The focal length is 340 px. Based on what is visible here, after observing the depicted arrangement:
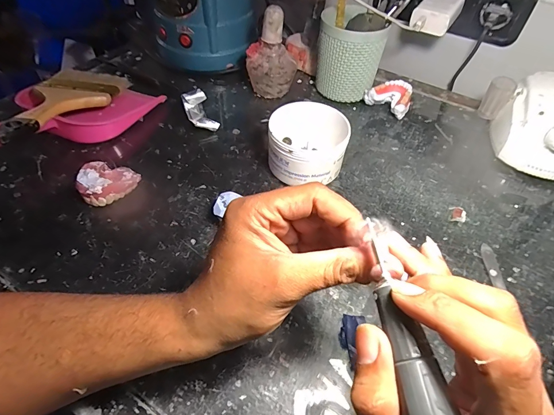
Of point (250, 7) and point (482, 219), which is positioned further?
point (250, 7)

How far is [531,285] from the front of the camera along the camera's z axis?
13.19 inches

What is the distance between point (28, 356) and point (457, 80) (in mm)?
641

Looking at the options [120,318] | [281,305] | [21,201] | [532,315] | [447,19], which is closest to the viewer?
[281,305]

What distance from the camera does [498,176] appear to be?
434 mm

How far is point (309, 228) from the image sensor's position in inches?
8.66

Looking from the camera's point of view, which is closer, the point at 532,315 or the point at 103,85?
the point at 532,315

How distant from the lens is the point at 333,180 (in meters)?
0.413

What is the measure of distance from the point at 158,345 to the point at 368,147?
36.0 cm

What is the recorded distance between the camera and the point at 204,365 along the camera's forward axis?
0.274m

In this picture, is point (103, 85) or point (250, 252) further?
point (103, 85)

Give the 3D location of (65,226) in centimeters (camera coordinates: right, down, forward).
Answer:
(-21.8, 2.0, 35.5)

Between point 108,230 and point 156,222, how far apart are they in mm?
47

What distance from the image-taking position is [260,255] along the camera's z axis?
0.195 metres

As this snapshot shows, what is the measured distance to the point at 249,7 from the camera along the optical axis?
0.537 m

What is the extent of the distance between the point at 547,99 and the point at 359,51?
0.238 meters

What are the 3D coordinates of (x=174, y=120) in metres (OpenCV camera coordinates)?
(-0.143, -0.121, 0.478)

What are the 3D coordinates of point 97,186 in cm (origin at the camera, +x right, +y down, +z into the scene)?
(-18.7, -2.2, 35.9)

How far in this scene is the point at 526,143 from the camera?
0.417 meters

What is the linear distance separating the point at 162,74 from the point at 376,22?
1.099ft

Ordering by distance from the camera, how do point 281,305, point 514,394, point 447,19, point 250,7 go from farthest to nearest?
point 250,7 → point 447,19 → point 281,305 → point 514,394

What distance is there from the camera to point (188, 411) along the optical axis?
0.836ft
